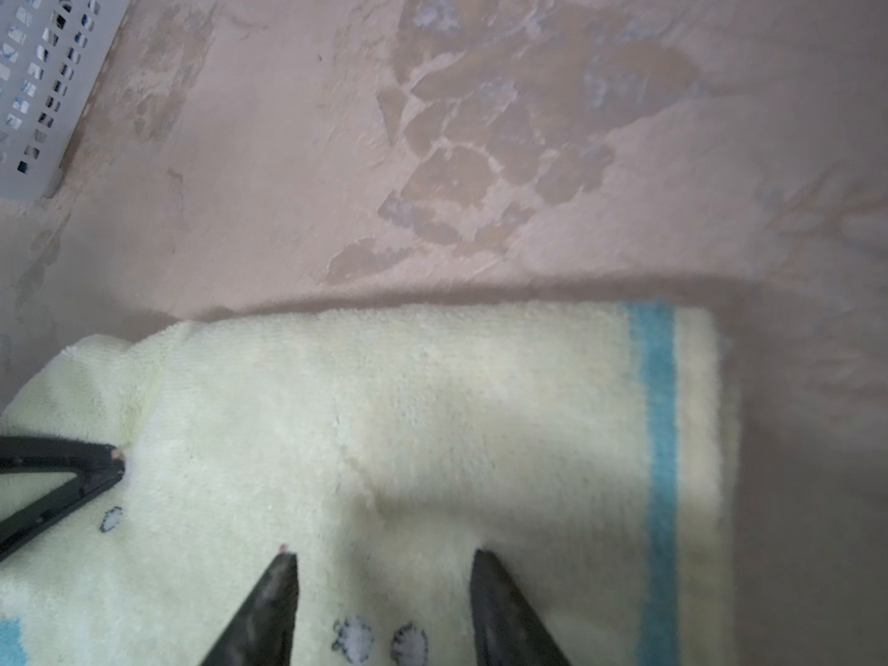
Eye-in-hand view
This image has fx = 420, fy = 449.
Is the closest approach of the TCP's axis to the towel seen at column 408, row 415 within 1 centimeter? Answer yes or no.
No
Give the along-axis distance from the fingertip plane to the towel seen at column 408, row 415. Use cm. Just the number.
2.5
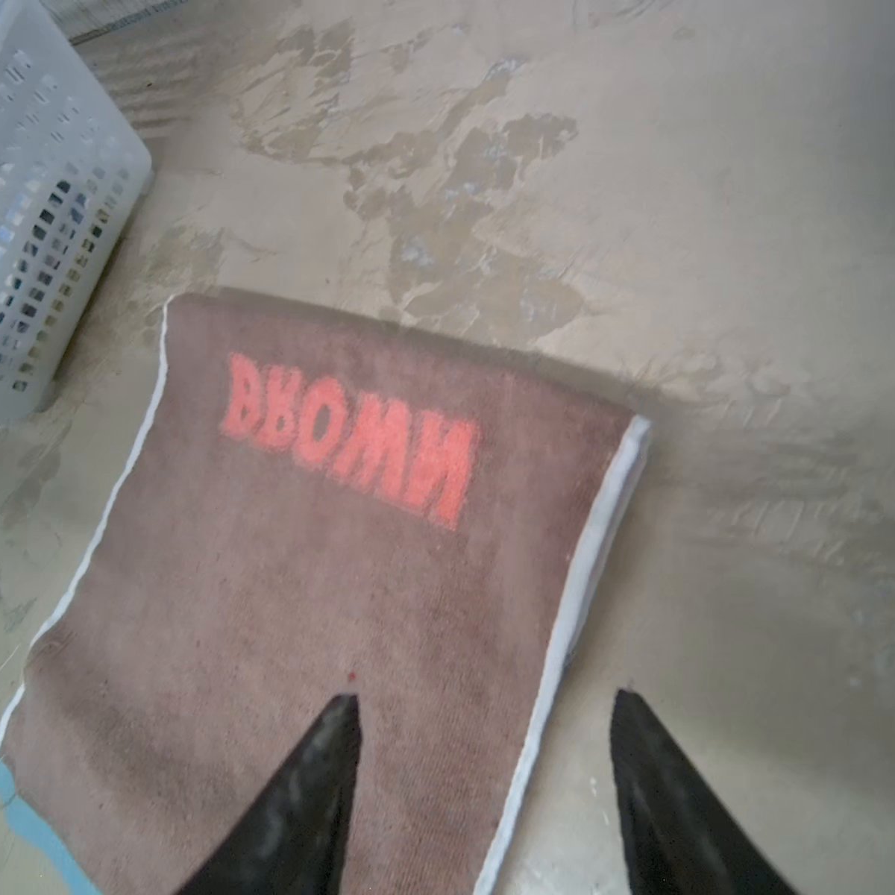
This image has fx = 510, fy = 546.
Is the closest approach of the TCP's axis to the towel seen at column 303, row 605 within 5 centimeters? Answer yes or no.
No
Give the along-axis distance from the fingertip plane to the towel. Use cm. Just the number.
9.8
